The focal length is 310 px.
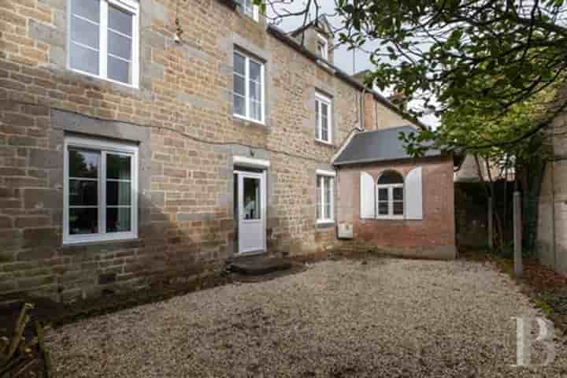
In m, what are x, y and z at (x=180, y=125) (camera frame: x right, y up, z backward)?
(-1.97, 1.21, -6.04)

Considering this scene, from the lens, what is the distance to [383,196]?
965 cm

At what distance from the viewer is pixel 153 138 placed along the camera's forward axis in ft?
18.3

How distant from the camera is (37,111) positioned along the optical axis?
14.1ft

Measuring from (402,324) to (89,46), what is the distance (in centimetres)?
605

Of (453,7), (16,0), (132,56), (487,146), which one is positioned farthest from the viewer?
(132,56)

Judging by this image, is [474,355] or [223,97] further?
[223,97]

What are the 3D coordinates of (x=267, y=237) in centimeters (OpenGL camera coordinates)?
(-41, -123, -802)

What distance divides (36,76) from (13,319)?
125 inches

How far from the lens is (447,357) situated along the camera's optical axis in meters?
2.99

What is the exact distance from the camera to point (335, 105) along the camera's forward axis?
1106 cm

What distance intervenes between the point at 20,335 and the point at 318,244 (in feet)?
28.5

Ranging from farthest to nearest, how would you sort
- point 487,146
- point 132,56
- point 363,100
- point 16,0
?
point 363,100 > point 132,56 > point 16,0 > point 487,146

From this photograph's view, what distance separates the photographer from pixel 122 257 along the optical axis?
201 inches

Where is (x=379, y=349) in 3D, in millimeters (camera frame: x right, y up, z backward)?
(972, -1615, -3174)

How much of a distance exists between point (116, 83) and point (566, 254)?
28.3 feet

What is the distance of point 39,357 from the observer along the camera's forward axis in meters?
2.86

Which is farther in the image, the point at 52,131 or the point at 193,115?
the point at 193,115

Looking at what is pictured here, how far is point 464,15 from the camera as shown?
232cm

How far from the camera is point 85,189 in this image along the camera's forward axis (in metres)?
4.87

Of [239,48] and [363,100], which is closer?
[239,48]

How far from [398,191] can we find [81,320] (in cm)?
822

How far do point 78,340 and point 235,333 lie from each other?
5.50 ft
